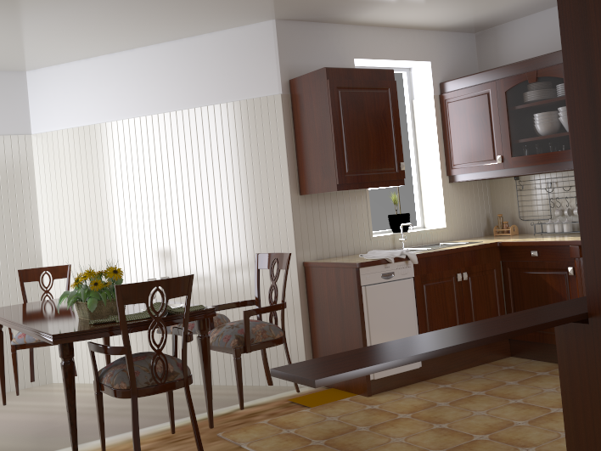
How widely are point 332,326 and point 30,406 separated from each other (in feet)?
7.14

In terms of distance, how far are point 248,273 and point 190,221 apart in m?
0.58

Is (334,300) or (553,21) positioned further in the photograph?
(553,21)

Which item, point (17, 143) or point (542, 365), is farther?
point (17, 143)

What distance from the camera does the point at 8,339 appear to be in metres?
5.81

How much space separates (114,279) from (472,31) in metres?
3.70

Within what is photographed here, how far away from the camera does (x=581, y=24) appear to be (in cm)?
207

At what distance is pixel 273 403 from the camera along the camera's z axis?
4.66m

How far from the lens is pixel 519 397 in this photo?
167 inches

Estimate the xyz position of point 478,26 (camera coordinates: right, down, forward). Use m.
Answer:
(1.38, -1.54, 5.73)

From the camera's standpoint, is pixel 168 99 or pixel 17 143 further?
pixel 17 143

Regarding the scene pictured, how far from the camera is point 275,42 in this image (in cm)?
498

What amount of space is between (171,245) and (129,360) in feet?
7.83

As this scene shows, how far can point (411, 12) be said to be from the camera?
5097 mm

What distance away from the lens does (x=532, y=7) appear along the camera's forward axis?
17.2 feet

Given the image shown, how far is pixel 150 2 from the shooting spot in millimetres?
4329

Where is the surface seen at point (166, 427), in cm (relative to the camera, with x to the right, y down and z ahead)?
(-76, 115, 438)

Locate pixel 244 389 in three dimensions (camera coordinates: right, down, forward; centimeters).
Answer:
(-37, 110, 512)

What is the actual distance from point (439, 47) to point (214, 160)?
6.54 ft

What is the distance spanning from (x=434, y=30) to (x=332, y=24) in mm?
953

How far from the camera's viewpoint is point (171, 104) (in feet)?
17.6

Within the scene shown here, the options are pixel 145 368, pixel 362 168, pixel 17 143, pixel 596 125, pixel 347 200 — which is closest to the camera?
pixel 596 125

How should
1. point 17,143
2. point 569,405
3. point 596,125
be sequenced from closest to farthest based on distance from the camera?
1. point 596,125
2. point 569,405
3. point 17,143
